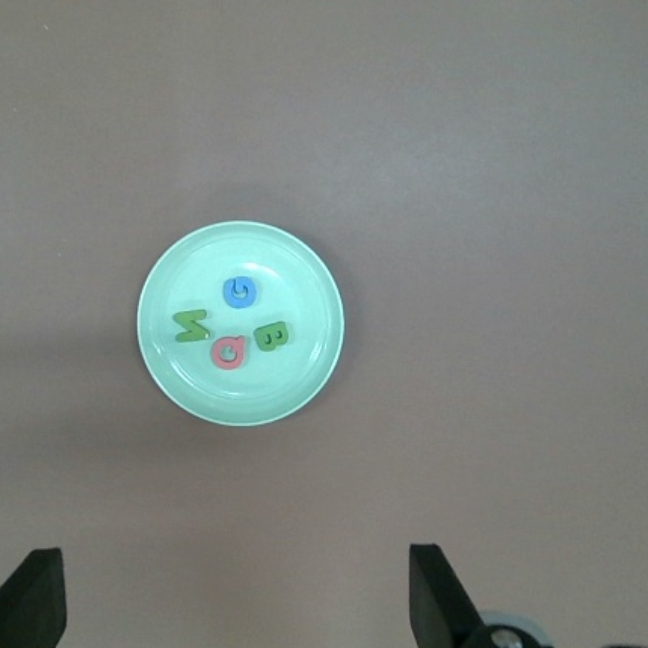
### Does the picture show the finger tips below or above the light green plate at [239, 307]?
below

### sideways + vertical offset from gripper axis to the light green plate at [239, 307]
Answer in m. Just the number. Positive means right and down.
(-0.021, -0.047)

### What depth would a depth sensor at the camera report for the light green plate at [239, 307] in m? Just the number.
0.581

